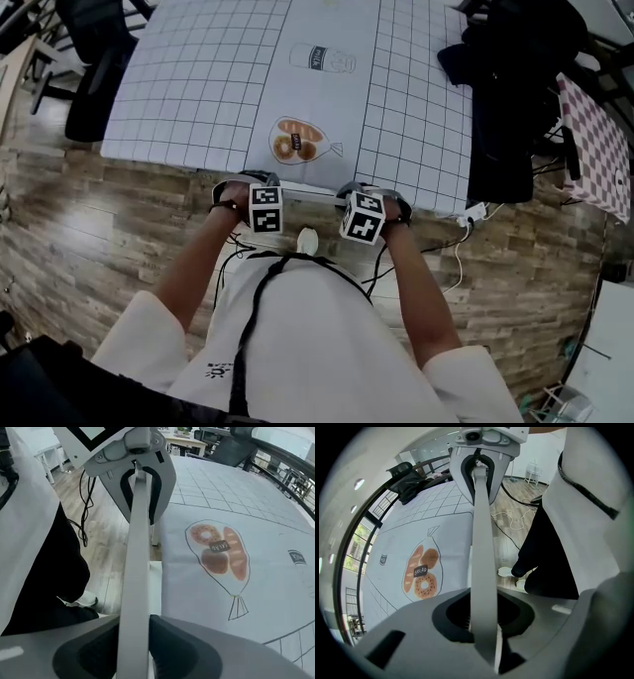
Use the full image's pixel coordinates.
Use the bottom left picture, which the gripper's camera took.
* **farther from camera (the rail at (138, 555) vs the spot at (97, 563)):** The spot at (97, 563).
* **the spot at (177, 505) depth estimate:** 29.7cm.
* **farther item, the spot at (206, 527) vs the spot at (140, 596):** The spot at (206, 527).
* **the spot at (228, 530) camera distance:** 26.3cm.
* **farthest of the spot at (149, 618) and the spot at (98, 514):** The spot at (98, 514).
* **real distance the spot at (149, 618) to the rail at (138, 555):** 5.4cm.
* **d(the spot at (206, 527), the spot at (140, 596)):** 22.2cm.
* **Distance (the spot at (97, 563), the spot at (228, 530)):** 104.3cm.
